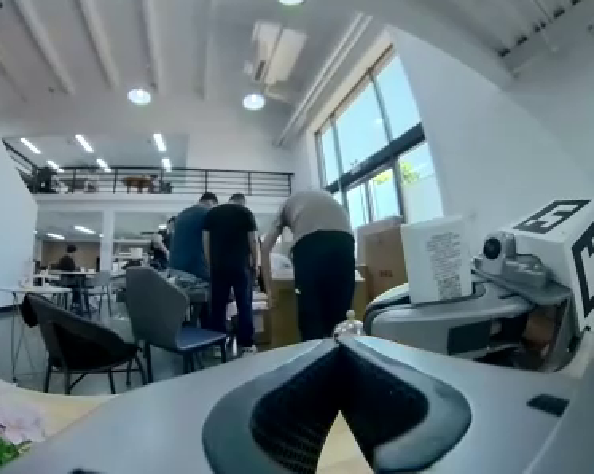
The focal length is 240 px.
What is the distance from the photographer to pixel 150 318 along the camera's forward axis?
40.32 inches

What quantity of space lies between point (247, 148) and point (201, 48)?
98.41 inches

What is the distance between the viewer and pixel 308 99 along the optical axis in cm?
466.9

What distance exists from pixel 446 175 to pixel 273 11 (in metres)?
3.997

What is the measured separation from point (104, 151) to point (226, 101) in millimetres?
3319

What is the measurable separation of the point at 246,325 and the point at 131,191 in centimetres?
470.1

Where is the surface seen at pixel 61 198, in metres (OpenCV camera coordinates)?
(-5.289, -0.815, 3.854)

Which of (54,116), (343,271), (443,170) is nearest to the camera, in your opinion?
(343,271)

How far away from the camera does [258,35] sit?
3.403 meters

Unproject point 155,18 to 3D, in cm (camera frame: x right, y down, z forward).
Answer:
(-244.8, -402.6, 289.1)

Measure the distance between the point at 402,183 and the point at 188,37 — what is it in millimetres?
4919

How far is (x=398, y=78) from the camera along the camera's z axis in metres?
3.529

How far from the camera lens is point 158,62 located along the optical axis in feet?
12.569

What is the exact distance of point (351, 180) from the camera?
4884 mm

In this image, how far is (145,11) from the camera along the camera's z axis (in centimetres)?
266.7

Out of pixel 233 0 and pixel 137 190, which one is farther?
pixel 137 190

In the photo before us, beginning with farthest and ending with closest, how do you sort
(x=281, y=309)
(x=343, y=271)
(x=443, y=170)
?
1. (x=443, y=170)
2. (x=281, y=309)
3. (x=343, y=271)

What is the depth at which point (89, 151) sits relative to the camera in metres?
4.302

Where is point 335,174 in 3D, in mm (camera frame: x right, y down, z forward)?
(892, -1426, 5405)

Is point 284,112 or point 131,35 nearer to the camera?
point 131,35

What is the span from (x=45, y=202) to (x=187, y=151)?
11.931 feet

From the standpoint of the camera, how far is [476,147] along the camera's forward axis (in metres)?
2.398

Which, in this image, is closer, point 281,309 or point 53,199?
point 281,309
